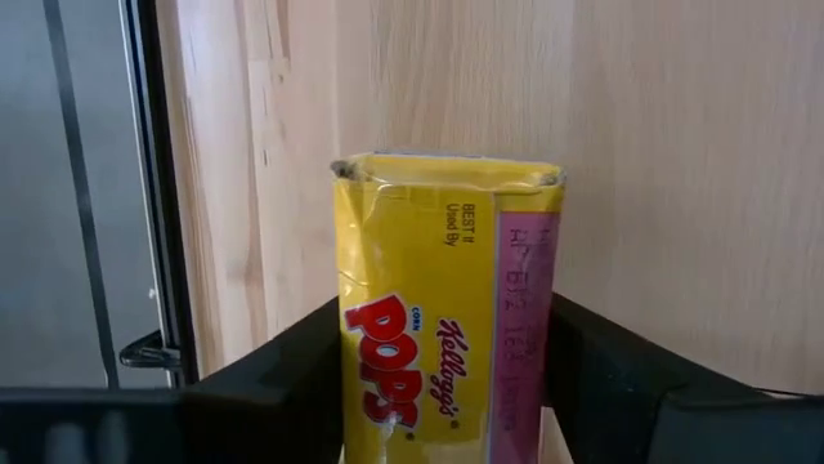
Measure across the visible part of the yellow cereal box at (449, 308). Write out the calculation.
Physical span ≈ 3.9 cm
Opposite edges: (341, 308), (549, 308)
Apparent span = 549 - 341 = 208 px
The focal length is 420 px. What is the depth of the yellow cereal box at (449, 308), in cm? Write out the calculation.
Depth = focal length · physical span / apparent span = 420 · 3.9 / 208 = 7.9 cm
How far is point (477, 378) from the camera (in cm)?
7.8
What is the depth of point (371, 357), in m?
0.078
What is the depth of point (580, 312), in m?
0.089
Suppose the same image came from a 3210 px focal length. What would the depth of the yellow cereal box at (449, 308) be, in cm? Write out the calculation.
Depth = focal length · physical span / apparent span = 3210 · 3.9 / 208 = 60.2 cm
